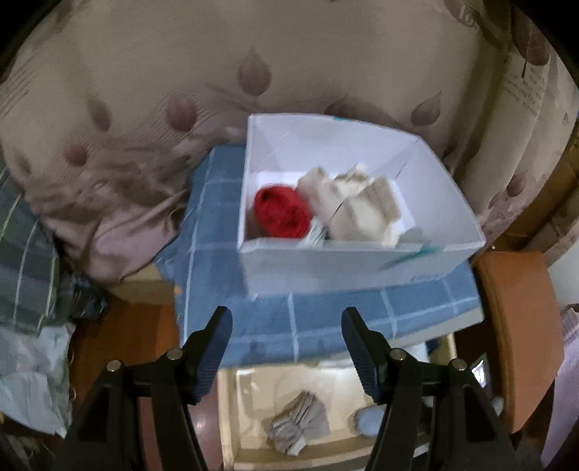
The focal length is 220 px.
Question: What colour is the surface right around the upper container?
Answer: The surface is a greyish blue.

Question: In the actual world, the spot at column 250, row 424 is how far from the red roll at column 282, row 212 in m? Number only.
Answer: 0.351

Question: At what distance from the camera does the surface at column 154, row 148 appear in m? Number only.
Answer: 0.351

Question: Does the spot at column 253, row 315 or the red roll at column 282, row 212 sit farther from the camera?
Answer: spot at column 253, row 315

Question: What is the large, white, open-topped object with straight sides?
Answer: A storage container

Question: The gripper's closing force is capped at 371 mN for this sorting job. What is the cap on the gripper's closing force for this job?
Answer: 371 mN

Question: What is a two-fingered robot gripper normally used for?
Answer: It is used to grasp and move objects.

